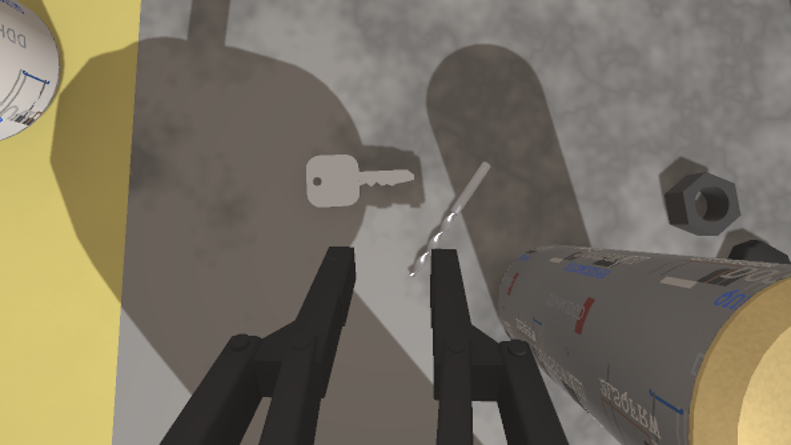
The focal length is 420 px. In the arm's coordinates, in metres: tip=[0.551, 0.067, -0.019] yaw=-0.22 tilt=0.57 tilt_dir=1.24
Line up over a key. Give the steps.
Key: at (344, 180)
Going straight down, the gripper lands at: (393, 255)
Gap right in the picture ≈ -0.023 m
Gap up in the picture ≈ 0.034 m
Picture right, in the arm's axes = (cos(yaw), sin(yaw)) = (cos(-0.22), sin(-0.22)) = (0.976, -0.218)
Picture up, in the arm's axes = (-sin(yaw), cos(yaw)) = (0.218, 0.976)
Move = gap right × picture right + gap up × picture up = -0.023 × (0.976, -0.218) + 0.034 × (0.218, 0.976) = (-0.015, 0.038) m
Goal = tip + move = (0.551, 0.067) + (-0.015, 0.038) = (0.536, 0.105) m
Distance to move = √((-0.015)² + 0.038²) = 0.041 m
Lined up before moving (within 0.02 m)? 0.041 ≥ 0.02, so no
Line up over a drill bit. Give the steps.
Drill bit: at (452, 215)
Going straight down, the gripper lands at: (393, 255)
Gap right in the picture ≈ 0.026 m
Gap up in the picture ≈ 0.019 m
Picture right, in the arm's axes = (cos(yaw), sin(yaw)) = (cos(-0.22), sin(-0.22)) = (0.976, -0.218)
Picture up, in the arm's axes = (-sin(yaw), cos(yaw)) = (0.218, 0.976)
Move = gap right × picture right + gap up × picture up = 0.026 × (0.976, -0.218) + 0.019 × (0.218, 0.976) = (0.030, 0.013) m
Goal = tip + move = (0.551, 0.067) + (0.030, 0.013) = (0.581, 0.080) m
Distance to move = √(0.030² + 0.013²) = 0.033 m
Lined up before moving (within 0.02 m)? 0.033 ≥ 0.02, so no
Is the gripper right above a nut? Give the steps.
Nut: at (715, 200)
Going straight down, the gripper lands at: (393, 255)
Gap right in the picture ≈ 0.152 m
Gap up in the picture ≈ 0.029 m
Picture right, in the arm's axes = (cos(yaw), sin(yaw)) = (cos(-0.22), sin(-0.22)) = (0.976, -0.218)
Picture up, in the arm's axes = (-sin(yaw), cos(yaw)) = (0.218, 0.976)
Move = gap right × picture right + gap up × picture up = 0.152 × (0.976, -0.218) + 0.029 × (0.218, 0.976) = (0.155, -0.005) m
Goal = tip + move = (0.551, 0.067) + (0.155, -0.005) = (0.706, 0.062) m
Distance to move = √(0.155² + (-0.005)²) = 0.155 m
Lined up (within 0.02 m)? 0.155 ≥ 0.02, so no
